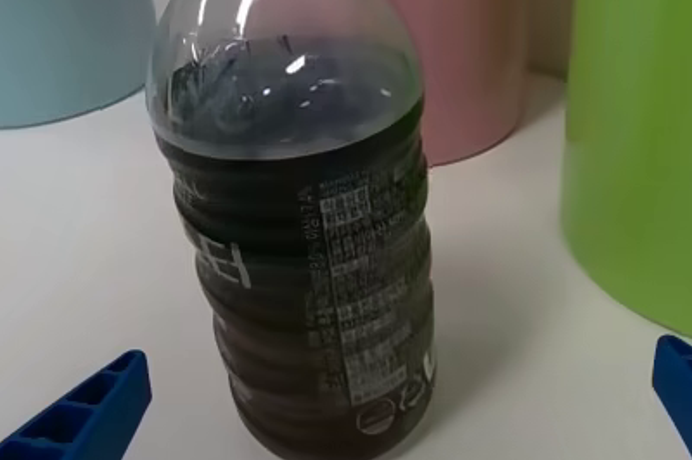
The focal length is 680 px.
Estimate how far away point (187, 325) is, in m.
0.269
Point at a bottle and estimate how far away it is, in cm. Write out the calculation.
Location: (300, 166)
Opposite edges: (158, 145), (421, 132)
Apparent span = sqrt((421 - 158)^2 + (145 - 132)^2) = 263 px
True span: about 6.2 cm
Depth = focal length * true span / apparent span = 680 * 6.2 / 263 = 16.0 cm
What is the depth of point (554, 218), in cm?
31.4
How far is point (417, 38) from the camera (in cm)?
31.6
